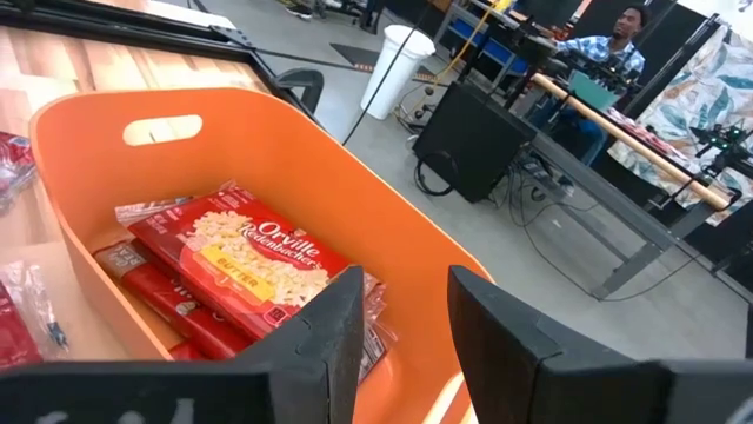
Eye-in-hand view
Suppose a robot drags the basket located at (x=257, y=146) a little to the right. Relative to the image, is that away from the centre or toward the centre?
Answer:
toward the centre
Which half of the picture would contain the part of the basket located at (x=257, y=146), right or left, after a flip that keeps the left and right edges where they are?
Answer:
left
